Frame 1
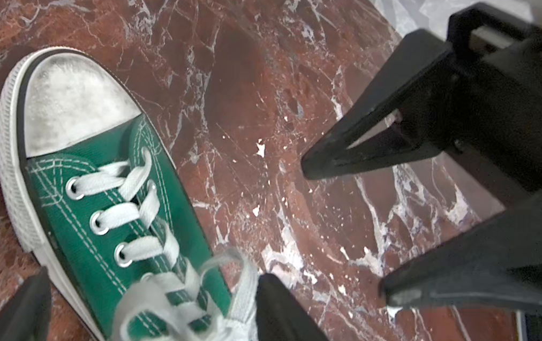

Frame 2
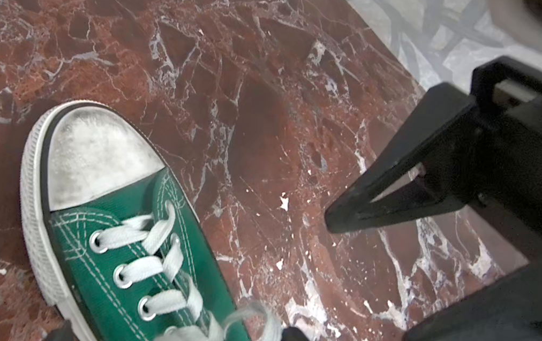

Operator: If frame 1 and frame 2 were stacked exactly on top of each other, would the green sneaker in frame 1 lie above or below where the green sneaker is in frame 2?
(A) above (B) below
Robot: (A)
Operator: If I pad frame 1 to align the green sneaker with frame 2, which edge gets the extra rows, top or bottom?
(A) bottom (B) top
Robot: (B)
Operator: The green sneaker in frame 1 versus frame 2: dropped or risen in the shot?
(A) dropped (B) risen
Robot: (B)
